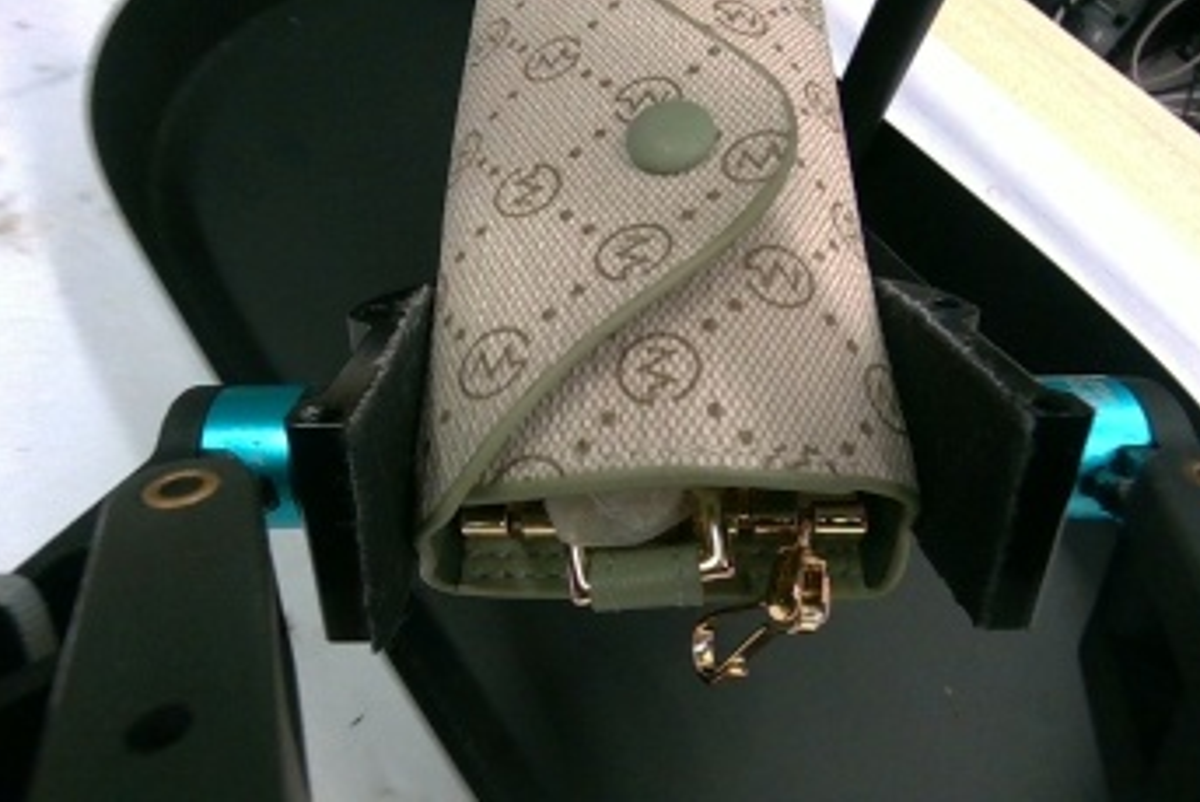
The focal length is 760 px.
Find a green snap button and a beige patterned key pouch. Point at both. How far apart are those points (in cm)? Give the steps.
Green snap button: at (673, 131), depth ≈ 9.3 cm
Beige patterned key pouch: at (662, 425), depth ≈ 8.0 cm
Offset across the image ≈ 3.5 cm
Depth offset = 9.3 − 8.0 = 1.3 cm
Total distance = √(offset across the image² + depth offset²) = √(3.5² + 1.3²) = 3.7 cm
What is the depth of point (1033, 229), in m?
0.22
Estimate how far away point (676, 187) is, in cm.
9.1
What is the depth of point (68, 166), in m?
0.20
